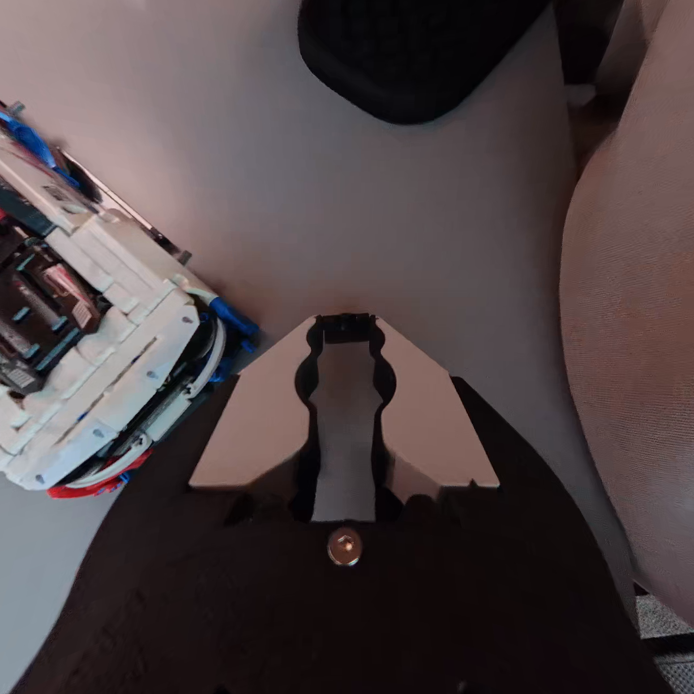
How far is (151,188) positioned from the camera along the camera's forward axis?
189mm

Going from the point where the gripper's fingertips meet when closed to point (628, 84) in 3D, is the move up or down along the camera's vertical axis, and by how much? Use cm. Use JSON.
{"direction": "up", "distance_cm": 14.3}

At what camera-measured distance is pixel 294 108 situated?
195 millimetres

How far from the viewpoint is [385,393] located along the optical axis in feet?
0.34

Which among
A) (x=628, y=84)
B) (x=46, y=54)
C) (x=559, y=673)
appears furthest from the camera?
(x=46, y=54)

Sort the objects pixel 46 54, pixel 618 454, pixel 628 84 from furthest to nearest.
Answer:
1. pixel 46 54
2. pixel 628 84
3. pixel 618 454

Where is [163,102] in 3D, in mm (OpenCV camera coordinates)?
(-124, -166, 197)

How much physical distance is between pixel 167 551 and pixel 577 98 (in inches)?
12.12

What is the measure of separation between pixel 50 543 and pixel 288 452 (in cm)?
19.3

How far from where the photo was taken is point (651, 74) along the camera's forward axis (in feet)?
0.41

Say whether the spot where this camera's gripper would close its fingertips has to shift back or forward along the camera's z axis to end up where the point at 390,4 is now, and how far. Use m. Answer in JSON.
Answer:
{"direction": "forward", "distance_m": 0.028}

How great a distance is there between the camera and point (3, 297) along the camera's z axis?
0.415ft

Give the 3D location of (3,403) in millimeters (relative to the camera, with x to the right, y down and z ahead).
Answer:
(-146, 24, 124)

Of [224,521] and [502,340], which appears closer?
[224,521]

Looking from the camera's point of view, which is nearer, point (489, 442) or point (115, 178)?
point (489, 442)

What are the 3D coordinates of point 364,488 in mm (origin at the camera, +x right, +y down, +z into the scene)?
(9, 78, 161)

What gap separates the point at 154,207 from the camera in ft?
0.61

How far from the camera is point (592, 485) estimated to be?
0.517 feet

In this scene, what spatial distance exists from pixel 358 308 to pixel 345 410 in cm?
6.1

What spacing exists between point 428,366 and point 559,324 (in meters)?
0.12

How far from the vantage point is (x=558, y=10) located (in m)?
0.20

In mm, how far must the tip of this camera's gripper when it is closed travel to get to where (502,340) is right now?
93

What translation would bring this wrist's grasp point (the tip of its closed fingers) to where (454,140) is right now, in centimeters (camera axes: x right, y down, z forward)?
(7.0, -12.0, 3.6)

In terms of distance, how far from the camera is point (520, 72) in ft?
0.64

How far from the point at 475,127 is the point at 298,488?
23.4 cm

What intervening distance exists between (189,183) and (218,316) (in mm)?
107

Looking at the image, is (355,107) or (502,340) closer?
(502,340)
